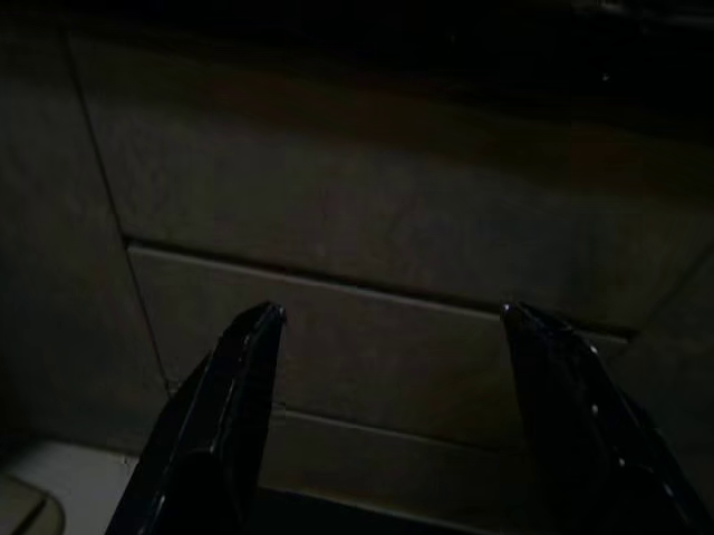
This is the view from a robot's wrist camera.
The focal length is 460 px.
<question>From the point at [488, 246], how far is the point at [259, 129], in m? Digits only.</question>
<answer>0.191</answer>
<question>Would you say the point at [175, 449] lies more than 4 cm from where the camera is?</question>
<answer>Yes.</answer>
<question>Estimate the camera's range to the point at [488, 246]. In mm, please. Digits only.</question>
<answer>355</answer>
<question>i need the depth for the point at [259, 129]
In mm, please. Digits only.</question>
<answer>319</answer>
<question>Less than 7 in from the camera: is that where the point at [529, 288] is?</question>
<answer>No.</answer>
